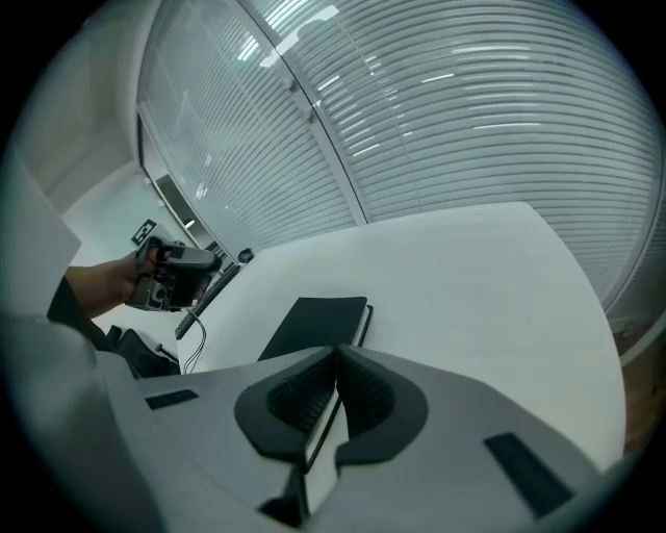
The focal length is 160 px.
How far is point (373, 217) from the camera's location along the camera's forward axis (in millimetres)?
442

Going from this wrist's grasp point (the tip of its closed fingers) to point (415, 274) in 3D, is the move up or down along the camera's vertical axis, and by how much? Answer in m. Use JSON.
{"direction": "up", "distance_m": 0.041}

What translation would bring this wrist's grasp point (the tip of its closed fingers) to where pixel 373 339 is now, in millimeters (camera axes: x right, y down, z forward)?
(55, 39, 76)

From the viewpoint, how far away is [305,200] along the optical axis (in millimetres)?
504

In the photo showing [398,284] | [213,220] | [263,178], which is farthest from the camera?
[213,220]

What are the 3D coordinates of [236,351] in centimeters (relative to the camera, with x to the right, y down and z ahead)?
(-20.5, 17.9, 27.6)

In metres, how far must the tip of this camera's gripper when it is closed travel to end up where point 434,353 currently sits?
0.121

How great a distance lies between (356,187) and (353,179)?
0.025 meters

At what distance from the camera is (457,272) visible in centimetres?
18.6

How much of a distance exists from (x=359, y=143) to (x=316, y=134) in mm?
116

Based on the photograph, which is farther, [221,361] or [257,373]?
[221,361]

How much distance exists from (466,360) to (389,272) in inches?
6.59

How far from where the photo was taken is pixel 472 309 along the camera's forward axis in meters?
0.141

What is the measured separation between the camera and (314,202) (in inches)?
19.54

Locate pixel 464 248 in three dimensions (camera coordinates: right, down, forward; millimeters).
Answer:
(205, -29, 205)

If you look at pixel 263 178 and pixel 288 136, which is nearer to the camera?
pixel 288 136

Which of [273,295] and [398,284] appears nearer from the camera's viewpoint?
[398,284]

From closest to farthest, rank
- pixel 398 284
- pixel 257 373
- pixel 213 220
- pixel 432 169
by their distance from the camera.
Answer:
pixel 257 373, pixel 398 284, pixel 432 169, pixel 213 220

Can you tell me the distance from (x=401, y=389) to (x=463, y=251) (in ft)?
0.793

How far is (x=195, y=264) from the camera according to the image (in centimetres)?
19.6

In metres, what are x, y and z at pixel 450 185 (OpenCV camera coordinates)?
(0.285, -0.198, 0.310)

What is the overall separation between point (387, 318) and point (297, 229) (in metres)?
0.506

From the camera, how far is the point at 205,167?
56.0 cm

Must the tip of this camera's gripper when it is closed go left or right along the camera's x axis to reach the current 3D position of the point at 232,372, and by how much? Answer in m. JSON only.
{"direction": "left", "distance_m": 0.041}

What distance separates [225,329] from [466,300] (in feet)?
1.699

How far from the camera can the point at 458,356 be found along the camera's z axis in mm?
120

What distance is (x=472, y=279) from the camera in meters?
0.165
